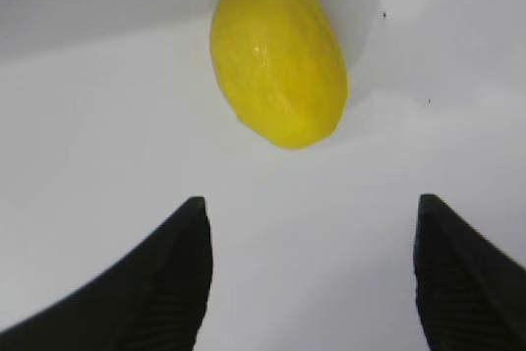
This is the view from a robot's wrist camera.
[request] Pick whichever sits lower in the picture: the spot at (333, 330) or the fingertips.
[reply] The spot at (333, 330).
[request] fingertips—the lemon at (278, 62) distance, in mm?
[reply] 71 millimetres.
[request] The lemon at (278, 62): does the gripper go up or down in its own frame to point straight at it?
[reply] Up.
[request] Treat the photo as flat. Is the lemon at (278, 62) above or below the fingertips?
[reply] Above.
